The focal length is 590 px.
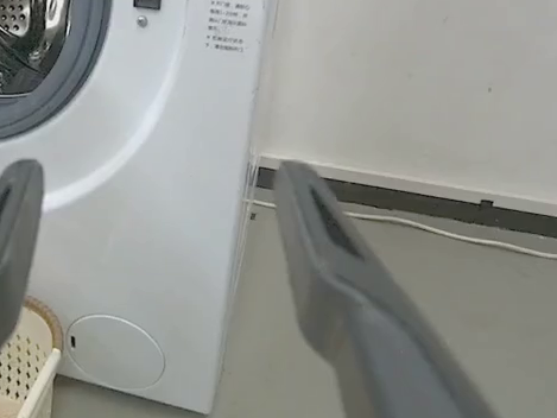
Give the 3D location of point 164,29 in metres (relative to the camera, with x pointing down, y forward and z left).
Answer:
(-0.144, 0.450, 0.089)

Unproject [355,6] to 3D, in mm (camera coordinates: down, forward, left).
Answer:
(-321, 942, -121)

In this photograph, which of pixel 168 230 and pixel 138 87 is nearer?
pixel 138 87

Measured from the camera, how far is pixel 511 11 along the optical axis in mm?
936

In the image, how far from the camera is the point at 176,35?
452 millimetres

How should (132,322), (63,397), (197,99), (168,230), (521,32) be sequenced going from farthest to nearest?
(521,32) → (63,397) → (132,322) → (168,230) → (197,99)

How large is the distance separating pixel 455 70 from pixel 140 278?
2.145ft

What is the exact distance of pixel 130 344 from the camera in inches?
24.59

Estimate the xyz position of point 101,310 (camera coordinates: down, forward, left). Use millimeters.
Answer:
(107, 602, 183)

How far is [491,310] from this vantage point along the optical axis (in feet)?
3.136

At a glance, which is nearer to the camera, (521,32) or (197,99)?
(197,99)

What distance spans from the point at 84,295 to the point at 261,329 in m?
0.313

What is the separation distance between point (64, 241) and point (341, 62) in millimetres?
605

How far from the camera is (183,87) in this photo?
18.05 inches

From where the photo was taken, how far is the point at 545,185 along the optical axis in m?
1.090

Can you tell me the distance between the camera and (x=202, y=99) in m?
0.462

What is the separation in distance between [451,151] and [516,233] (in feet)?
0.626

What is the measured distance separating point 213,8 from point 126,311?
328mm

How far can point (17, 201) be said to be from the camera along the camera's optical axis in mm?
91

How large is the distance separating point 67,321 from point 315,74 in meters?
0.600

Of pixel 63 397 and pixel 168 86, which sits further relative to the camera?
pixel 63 397

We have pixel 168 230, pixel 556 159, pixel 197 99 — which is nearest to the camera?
pixel 197 99

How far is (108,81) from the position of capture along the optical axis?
1.577 feet
